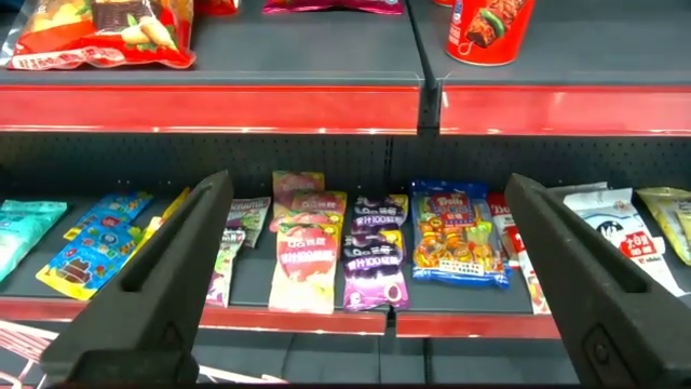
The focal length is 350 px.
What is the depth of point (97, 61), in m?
0.315
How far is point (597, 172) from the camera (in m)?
0.747
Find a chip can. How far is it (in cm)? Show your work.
Location: (488, 21)
Opposite edges: (449, 32), (524, 32)
Span in pixels = 524 - 449 = 75 px
Actual span ≈ 6.2 cm
Distance = focal length × actual span / span in pixels = 350 × 6.2 / 75 = 28.9 cm
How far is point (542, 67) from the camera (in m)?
0.293
